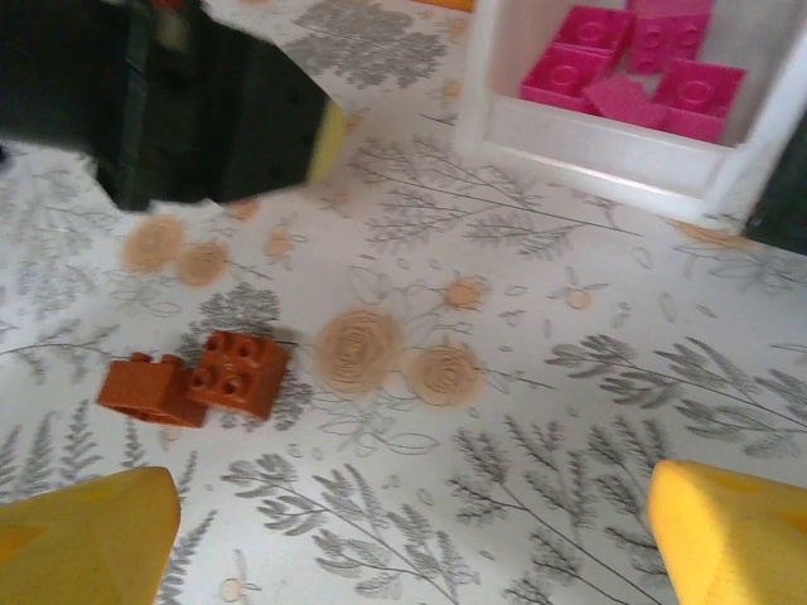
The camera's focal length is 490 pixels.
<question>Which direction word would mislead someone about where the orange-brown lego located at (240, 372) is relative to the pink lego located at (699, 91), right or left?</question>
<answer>right</answer>
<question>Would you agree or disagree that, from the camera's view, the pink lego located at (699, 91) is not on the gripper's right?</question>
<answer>disagree</answer>
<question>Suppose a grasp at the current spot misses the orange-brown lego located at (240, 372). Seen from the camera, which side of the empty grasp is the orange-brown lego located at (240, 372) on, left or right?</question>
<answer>left</answer>
